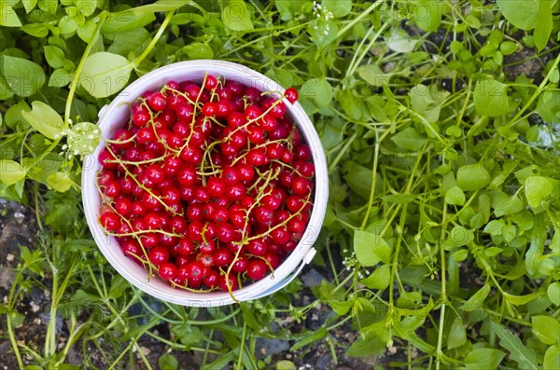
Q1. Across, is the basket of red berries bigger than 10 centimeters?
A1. Yes.

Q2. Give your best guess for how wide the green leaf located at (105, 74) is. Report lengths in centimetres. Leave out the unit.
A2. 2.4

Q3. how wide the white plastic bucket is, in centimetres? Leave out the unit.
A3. 14.0

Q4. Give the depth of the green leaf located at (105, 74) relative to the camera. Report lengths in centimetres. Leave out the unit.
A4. 53.5

